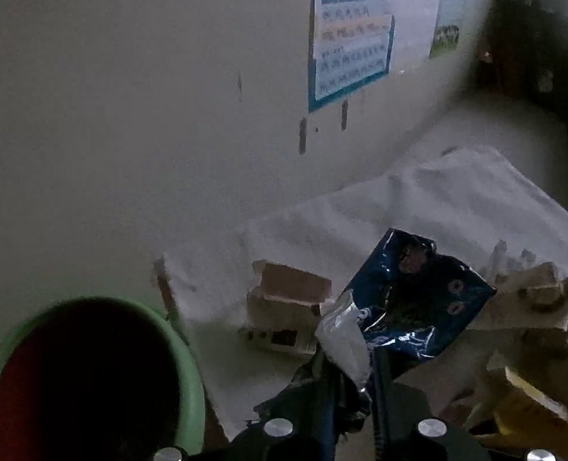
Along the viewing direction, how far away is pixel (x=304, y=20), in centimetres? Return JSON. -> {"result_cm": 59.6}
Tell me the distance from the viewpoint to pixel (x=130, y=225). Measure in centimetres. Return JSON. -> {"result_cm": 49.7}
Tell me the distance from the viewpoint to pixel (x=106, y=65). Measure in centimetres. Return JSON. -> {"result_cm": 36.3}
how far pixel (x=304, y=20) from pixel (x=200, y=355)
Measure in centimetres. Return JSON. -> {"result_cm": 60.1}
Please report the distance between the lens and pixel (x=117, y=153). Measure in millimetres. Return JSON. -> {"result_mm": 435}
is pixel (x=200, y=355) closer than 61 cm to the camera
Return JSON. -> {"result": true}
